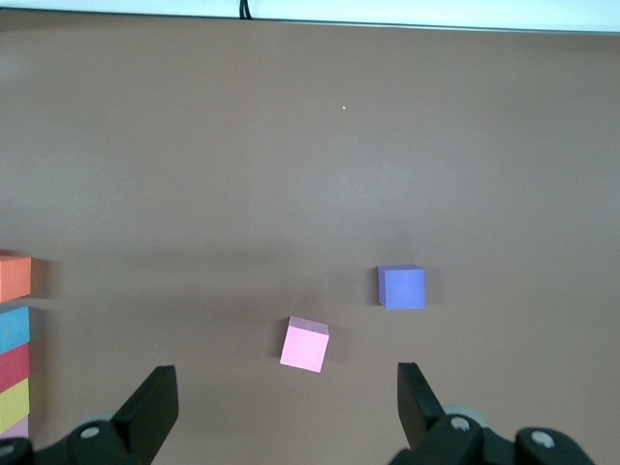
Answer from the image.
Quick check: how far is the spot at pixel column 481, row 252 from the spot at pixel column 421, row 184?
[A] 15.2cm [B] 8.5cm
[A]
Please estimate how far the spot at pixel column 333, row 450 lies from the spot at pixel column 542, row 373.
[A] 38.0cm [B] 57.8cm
[A]
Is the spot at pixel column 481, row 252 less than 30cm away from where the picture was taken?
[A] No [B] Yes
[A]
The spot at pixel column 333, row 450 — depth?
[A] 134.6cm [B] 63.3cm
[B]
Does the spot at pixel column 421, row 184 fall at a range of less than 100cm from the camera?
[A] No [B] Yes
[B]
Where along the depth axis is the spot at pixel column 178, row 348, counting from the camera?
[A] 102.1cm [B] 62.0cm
[B]
